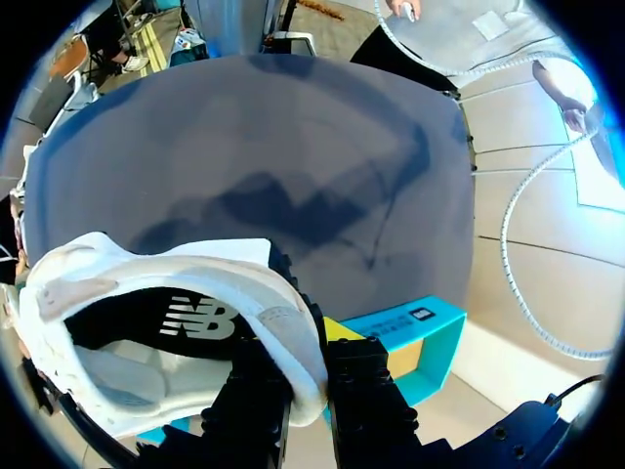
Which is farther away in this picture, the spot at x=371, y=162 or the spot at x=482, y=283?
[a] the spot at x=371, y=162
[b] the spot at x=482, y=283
[b]

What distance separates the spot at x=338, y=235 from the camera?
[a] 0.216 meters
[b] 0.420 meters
[b]

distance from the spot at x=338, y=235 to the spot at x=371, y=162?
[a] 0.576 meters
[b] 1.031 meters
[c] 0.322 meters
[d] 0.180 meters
[d]

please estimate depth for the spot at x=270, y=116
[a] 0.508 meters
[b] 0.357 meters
[b]

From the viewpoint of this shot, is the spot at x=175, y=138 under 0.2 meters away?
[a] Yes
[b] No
[b]

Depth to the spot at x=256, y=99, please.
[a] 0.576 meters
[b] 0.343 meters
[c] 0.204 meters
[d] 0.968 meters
[b]

